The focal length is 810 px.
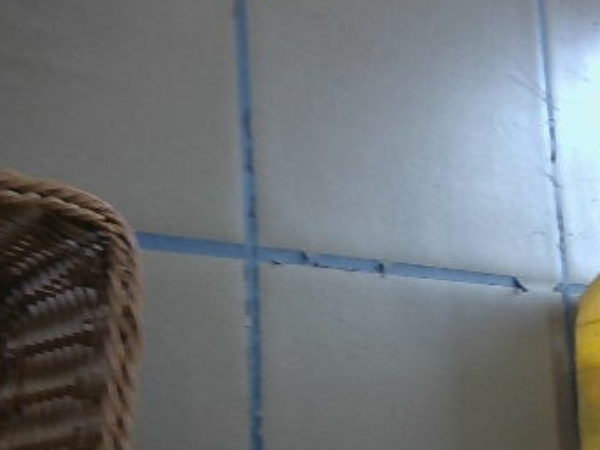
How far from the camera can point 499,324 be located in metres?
0.70

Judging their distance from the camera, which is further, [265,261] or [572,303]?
[572,303]

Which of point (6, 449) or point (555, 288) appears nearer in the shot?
point (6, 449)

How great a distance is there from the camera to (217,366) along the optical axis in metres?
0.49

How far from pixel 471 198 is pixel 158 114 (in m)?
0.31

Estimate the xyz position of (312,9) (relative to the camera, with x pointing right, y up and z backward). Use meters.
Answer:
(0.010, 0.159, -0.621)

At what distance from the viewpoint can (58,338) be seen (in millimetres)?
388

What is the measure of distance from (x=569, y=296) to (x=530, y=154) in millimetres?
147

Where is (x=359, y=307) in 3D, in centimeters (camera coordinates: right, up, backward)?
(4.3, -5.9, -58.6)

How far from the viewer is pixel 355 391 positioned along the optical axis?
566 millimetres

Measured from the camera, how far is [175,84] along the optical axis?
0.52m

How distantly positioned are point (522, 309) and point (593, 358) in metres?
0.09

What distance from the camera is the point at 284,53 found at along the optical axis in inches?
23.26

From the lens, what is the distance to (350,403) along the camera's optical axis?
56.0 centimetres

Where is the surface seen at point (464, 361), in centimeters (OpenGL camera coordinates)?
(13.5, -11.2, -65.7)

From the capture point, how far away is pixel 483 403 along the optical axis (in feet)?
2.17

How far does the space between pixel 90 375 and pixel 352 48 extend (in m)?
0.36

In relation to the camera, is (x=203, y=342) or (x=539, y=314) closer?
(x=203, y=342)

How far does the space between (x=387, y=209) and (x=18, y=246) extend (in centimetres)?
31.1

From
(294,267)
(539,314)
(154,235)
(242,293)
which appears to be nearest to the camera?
(154,235)

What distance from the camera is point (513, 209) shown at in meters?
0.75

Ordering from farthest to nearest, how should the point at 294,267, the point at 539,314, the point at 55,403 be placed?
1. the point at 539,314
2. the point at 294,267
3. the point at 55,403

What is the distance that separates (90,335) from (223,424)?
0.14m
